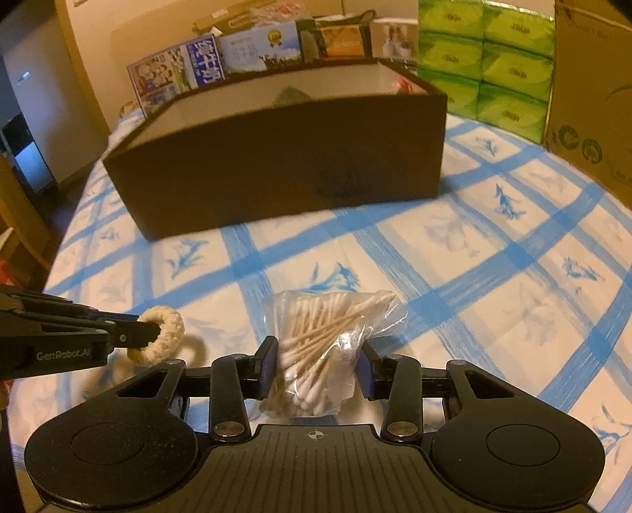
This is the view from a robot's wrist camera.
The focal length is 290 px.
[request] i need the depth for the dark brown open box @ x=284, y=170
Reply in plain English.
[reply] The picture puts the dark brown open box @ x=284, y=170 at a depth of 260 millimeters.
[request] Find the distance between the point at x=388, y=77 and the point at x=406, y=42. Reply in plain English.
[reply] Between the point at x=388, y=77 and the point at x=406, y=42, the distance is 227 millimeters.
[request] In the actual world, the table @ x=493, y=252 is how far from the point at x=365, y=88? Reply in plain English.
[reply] Measured in 3D, the distance from the table @ x=493, y=252 to the point at x=365, y=88 is 335 millimeters.
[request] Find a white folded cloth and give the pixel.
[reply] This image doesn't seem to have a white folded cloth in it.
